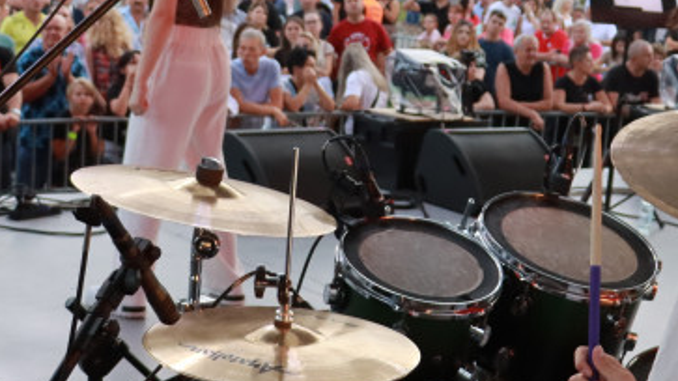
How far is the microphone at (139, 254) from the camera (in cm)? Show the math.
Edge pixels: (112, 206), (165, 324)
True size parallel to the image plane ≈ 21.7 cm
Size in pixels = √((165 − 112)² + (324 − 206)²) = 129 px
Focal length ≈ 1340 px
Depth = focal length × true size ÷ size in pixels = 1340 × 21.7 ÷ 129 = 225.4 cm
